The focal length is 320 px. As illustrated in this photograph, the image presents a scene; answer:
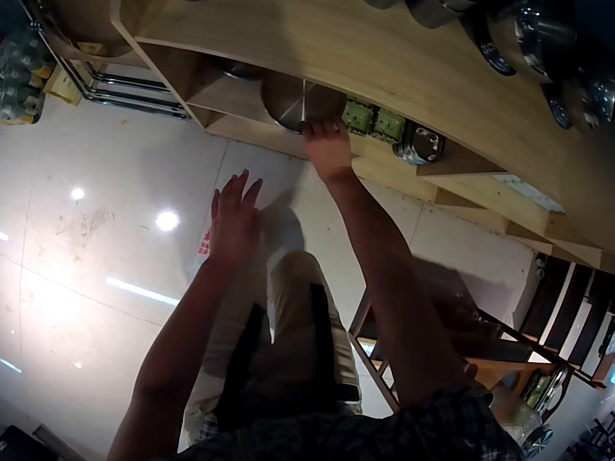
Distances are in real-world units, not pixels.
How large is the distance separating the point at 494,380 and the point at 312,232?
79.8cm

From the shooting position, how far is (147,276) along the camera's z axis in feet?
3.732

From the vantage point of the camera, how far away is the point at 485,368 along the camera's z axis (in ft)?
2.207

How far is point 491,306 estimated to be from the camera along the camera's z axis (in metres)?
1.431

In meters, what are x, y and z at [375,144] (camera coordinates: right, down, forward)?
(0.163, -0.199, 0.717)

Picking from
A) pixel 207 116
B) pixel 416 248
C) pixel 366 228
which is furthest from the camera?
pixel 416 248

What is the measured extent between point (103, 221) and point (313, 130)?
3.108ft

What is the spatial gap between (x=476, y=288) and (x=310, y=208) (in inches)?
36.41

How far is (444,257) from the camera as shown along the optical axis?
129.7 centimetres

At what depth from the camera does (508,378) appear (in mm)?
740

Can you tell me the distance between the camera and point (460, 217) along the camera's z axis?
130.8cm

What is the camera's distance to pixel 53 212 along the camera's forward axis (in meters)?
0.992

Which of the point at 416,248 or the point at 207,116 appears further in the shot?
the point at 416,248

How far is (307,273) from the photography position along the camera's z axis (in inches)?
29.36

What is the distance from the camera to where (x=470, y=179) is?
835 mm

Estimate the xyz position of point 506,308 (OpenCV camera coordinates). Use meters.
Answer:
(1.138, 0.442, 1.502)

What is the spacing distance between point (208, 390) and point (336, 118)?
552 millimetres

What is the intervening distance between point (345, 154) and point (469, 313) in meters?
1.213

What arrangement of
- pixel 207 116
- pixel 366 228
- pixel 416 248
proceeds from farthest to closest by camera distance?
pixel 416 248 > pixel 207 116 > pixel 366 228

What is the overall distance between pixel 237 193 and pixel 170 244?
803 mm

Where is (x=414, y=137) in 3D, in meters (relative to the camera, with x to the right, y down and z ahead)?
(0.238, -0.200, 0.650)

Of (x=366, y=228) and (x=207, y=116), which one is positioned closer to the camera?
(x=366, y=228)
